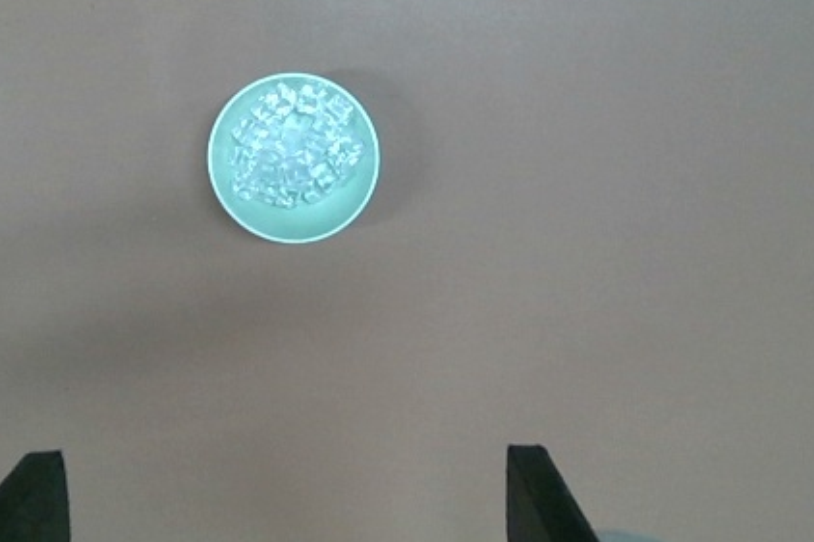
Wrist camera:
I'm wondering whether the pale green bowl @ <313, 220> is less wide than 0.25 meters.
Yes
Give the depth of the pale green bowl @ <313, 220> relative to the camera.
~61.0 centimeters
